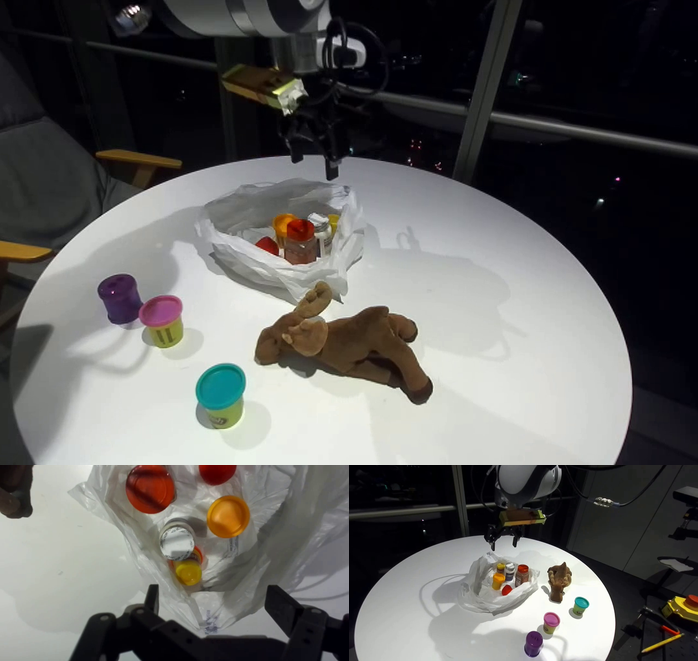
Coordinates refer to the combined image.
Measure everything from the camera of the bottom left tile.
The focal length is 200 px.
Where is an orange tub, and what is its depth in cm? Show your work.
Pixel: (228, 516)
Opposite edges: (206, 516), (249, 516)
Size in pixels = 249 - 206 = 43 px
Real size ≈ 5.1 cm
Depth = focal length · real size / size in pixels = 200 · 5.1 / 43 = 23.7 cm
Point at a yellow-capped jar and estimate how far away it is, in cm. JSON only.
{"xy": [188, 573], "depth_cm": 28.0}
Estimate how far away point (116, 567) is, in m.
0.34
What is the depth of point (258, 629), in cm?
41.8
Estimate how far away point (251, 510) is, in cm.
28.7
